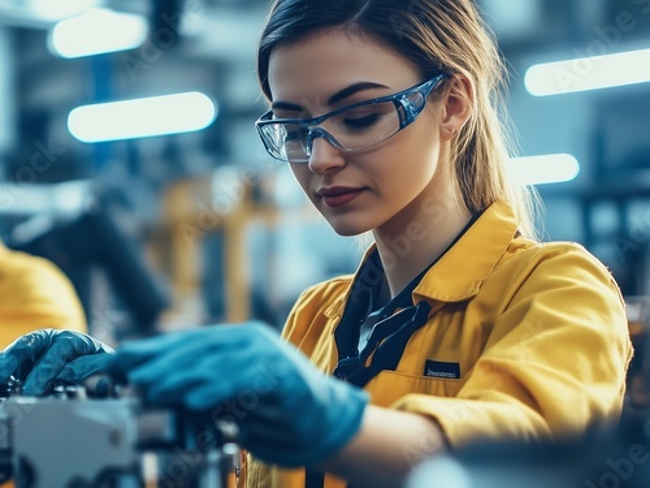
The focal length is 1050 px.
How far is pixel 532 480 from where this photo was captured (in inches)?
34.3

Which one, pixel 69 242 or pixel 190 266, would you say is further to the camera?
pixel 190 266

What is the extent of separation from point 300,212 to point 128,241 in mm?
3538

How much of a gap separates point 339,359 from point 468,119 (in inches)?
14.9

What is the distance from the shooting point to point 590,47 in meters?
5.05

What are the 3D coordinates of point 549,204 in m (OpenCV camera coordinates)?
(1.11, -0.19, 5.18)

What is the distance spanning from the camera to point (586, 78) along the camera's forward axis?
5.04 metres

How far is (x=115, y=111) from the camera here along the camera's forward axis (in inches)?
237

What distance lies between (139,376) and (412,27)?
2.10ft

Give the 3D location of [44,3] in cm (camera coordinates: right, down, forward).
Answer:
(-136, -117, 509)

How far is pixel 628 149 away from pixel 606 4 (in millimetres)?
821

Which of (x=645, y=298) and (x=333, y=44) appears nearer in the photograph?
(x=333, y=44)

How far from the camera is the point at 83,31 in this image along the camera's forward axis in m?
5.34

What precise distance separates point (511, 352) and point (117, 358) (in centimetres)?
45

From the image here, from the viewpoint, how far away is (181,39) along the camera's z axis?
4.10 metres

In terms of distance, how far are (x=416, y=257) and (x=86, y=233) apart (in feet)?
9.21

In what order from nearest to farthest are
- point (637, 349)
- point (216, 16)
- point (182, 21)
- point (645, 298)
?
point (637, 349) < point (645, 298) < point (182, 21) < point (216, 16)

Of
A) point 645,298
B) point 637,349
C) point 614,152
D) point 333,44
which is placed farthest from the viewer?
point 614,152

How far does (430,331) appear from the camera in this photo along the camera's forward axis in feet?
4.48

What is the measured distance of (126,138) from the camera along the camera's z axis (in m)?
6.21

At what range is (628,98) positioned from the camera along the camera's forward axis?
5.13 metres

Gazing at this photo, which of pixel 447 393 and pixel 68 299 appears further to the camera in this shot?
pixel 68 299

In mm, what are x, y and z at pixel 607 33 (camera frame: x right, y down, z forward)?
(1362, -1014, 5028)
